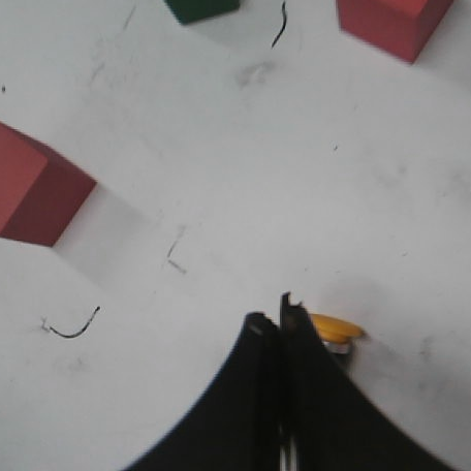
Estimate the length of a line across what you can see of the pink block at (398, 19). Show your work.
Physical size ≈ 6.7 cm
Edges: (339, 19), (440, 19)
Apparent size = 440 − 339 = 101 px
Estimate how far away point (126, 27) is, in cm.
41.4
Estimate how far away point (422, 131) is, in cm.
34.8
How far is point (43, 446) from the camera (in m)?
0.363
